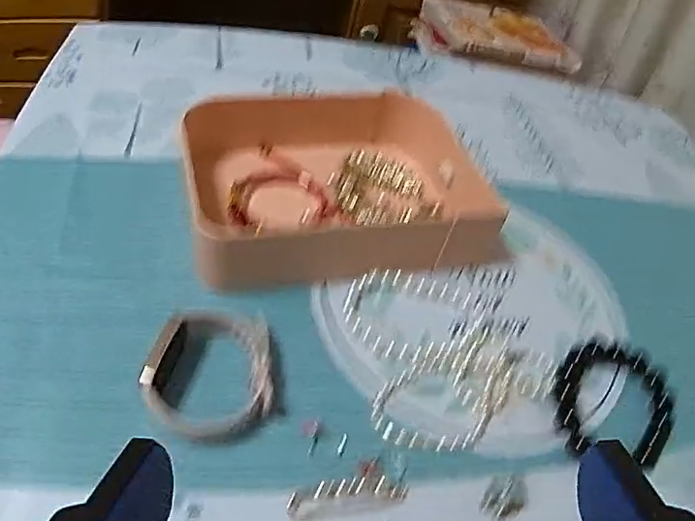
* **estimated depth of the peach tray:** 0.381 m
* **the peach tray width estimate:** 0.180 m
